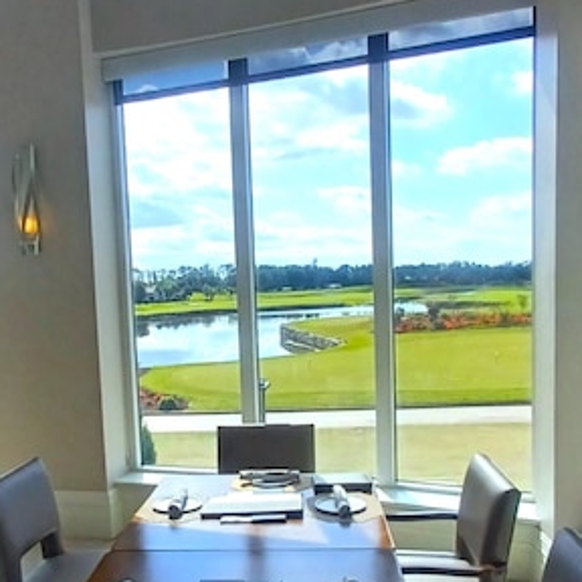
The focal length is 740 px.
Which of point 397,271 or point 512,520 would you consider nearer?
point 512,520

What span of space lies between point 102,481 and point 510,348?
254 cm

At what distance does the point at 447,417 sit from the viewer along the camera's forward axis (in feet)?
13.6

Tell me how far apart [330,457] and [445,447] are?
68cm

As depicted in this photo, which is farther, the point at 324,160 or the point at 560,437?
the point at 324,160

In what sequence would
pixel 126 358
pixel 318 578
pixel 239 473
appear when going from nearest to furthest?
1. pixel 318 578
2. pixel 239 473
3. pixel 126 358

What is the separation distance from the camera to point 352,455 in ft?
14.3

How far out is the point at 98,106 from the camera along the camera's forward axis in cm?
461

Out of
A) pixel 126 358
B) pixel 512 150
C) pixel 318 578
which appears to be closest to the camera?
pixel 318 578

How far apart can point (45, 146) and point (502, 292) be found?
9.13 ft

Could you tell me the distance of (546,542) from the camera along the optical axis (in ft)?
11.5

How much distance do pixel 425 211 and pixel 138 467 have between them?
2460mm

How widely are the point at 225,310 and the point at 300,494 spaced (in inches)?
75.2

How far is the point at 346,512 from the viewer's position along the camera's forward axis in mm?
2579

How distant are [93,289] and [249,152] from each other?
1246 mm

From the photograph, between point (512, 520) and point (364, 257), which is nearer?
point (512, 520)

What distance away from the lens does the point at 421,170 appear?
4.11 metres

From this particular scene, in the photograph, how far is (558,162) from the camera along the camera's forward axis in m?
3.43

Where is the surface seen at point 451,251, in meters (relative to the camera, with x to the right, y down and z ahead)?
(0.85, -0.19, 4.05)

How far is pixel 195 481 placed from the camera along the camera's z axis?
10.2 feet

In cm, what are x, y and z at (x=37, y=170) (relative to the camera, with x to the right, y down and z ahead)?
(-154, -71, 449)

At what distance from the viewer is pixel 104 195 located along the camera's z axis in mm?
4625

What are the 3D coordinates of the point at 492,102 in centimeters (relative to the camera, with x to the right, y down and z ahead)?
(101, -94, 394)
